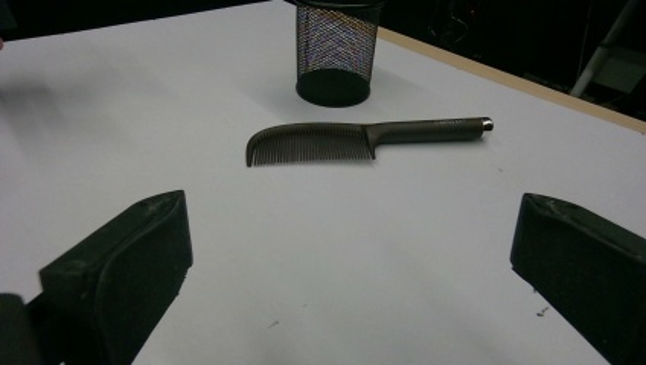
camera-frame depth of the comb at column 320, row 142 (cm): 28.5
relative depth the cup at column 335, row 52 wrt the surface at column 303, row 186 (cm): 5.2
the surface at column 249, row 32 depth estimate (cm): 50.4
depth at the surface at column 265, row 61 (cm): 42.7
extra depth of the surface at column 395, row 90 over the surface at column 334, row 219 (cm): 14.8
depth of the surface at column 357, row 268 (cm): 20.0
